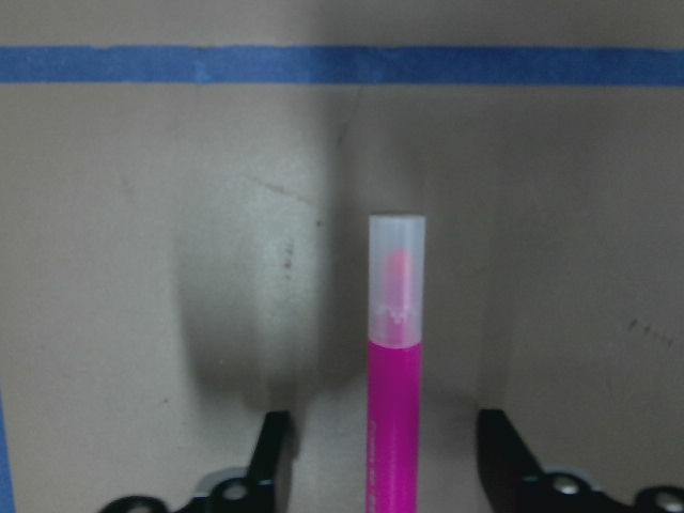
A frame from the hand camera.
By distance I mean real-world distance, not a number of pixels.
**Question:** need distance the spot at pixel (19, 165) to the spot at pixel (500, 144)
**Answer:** 139 mm

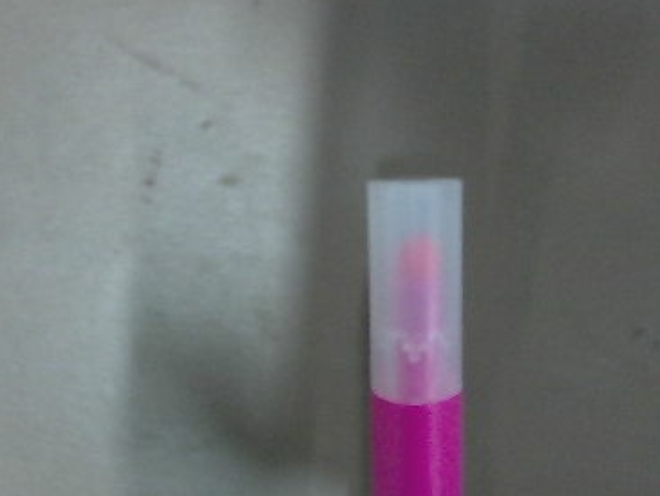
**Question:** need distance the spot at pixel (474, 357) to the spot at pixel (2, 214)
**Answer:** 99 mm

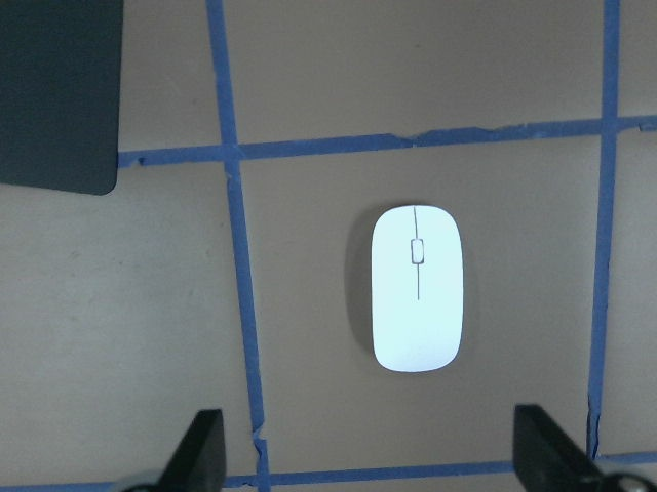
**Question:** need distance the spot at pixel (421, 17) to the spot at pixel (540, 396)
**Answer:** 266 mm

